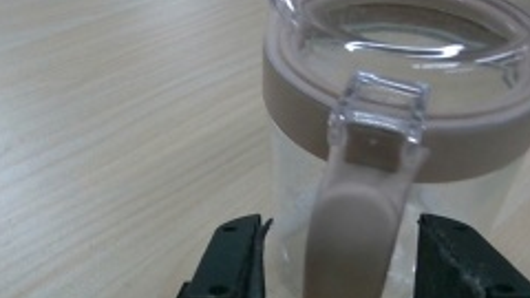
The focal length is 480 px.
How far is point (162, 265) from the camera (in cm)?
18.9
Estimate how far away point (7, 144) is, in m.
0.234
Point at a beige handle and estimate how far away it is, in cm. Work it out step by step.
Position in the image: (345, 274)
Edges: (311, 224), (393, 240)
Size in the image = √((393 − 311)² + (240 − 224)²) = 84 px
Actual size ≈ 1.4 cm
Depth = focal length × actual size / size in the image = 480 × 1.4 / 84 = 8.0 cm
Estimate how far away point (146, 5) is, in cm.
33.6
